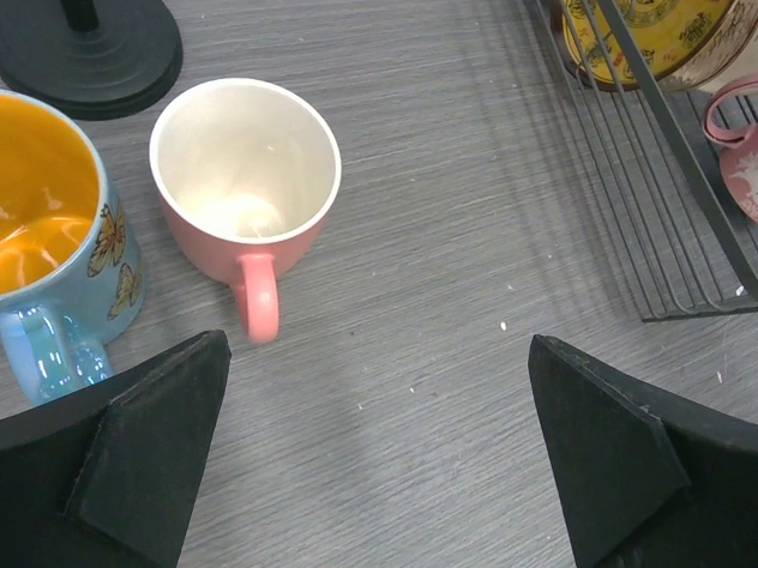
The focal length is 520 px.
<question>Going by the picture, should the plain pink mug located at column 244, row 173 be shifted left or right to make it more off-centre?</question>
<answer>Left</answer>
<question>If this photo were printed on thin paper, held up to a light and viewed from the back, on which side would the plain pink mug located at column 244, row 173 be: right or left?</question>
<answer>Right</answer>
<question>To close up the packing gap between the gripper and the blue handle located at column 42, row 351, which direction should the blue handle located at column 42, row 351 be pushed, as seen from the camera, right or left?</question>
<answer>Right</answer>
